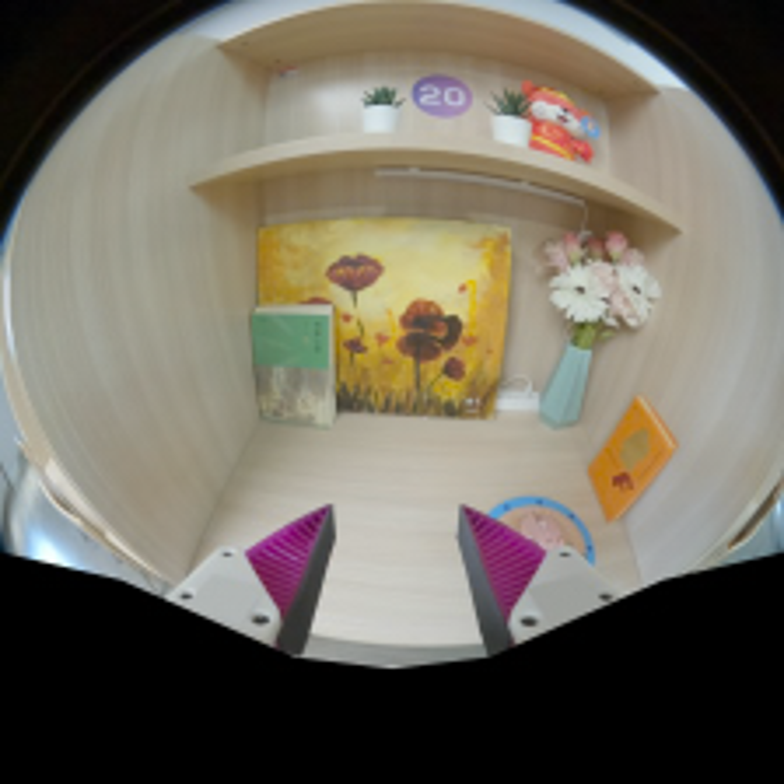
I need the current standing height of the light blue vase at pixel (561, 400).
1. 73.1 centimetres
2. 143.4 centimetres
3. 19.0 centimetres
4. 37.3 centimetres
3
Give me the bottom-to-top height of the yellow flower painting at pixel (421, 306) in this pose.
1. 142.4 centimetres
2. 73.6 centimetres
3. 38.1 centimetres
3
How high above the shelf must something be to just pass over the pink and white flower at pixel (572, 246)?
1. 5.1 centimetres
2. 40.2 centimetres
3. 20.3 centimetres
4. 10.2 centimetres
2
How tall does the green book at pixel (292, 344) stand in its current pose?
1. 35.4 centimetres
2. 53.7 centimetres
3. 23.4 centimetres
3
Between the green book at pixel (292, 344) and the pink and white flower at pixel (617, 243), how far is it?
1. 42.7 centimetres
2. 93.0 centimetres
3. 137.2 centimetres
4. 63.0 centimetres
4
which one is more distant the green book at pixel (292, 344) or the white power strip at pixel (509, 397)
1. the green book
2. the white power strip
2
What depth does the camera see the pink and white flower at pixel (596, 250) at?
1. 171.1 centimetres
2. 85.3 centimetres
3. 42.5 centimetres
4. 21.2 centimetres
3
